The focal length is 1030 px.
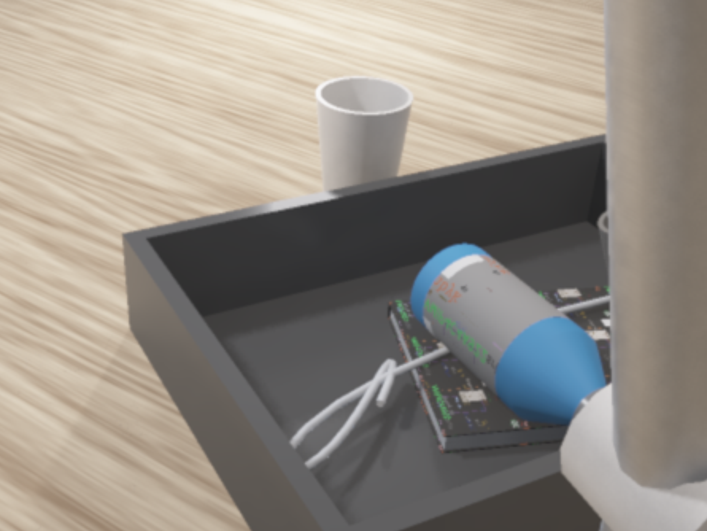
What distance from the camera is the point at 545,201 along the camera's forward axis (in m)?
0.82

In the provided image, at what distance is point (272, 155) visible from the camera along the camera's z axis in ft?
3.10

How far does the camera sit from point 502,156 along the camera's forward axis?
791 mm

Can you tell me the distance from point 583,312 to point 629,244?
457mm

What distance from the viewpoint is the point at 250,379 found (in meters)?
0.66

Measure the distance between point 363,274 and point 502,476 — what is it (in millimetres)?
299

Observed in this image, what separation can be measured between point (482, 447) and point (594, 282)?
0.717ft

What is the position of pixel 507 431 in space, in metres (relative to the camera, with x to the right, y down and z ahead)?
(0.091, 0.098, 0.612)

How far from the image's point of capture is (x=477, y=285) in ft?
2.04

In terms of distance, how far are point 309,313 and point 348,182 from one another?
0.12 meters

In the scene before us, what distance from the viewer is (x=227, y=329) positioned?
27.69 inches

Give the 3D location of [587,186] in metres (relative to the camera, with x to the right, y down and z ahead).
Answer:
(0.188, -0.063, 0.840)

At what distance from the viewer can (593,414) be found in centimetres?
34.8

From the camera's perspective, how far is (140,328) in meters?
0.68

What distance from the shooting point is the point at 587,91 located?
3.655ft

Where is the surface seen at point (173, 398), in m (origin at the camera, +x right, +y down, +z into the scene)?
(-0.111, 0.082, 0.637)
